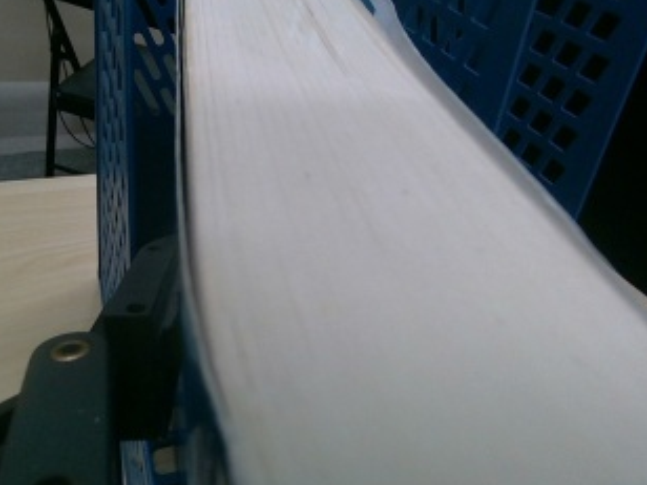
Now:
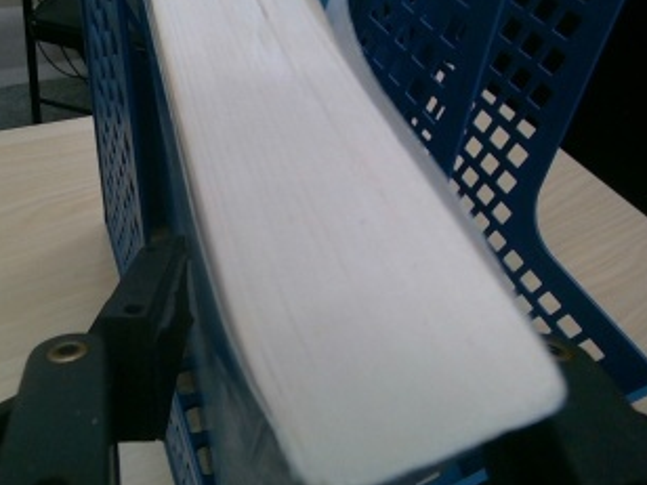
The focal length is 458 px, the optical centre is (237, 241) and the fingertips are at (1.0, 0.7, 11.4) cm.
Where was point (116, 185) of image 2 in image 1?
[111, 234]
